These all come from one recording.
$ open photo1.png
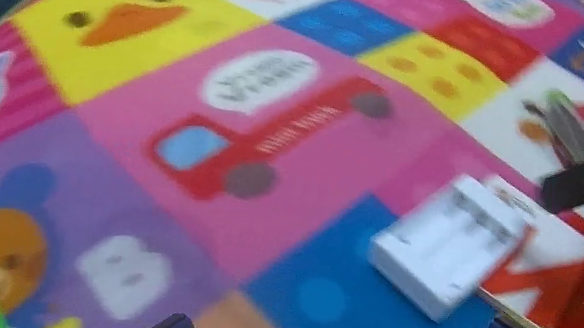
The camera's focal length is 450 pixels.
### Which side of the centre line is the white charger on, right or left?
right

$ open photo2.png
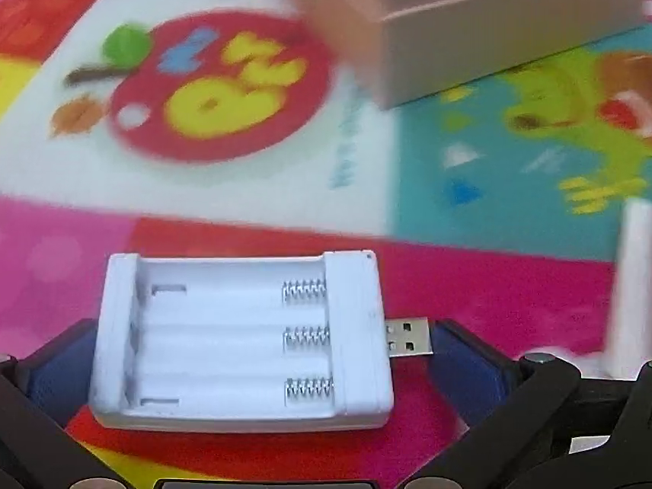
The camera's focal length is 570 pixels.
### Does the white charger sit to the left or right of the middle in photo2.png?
left

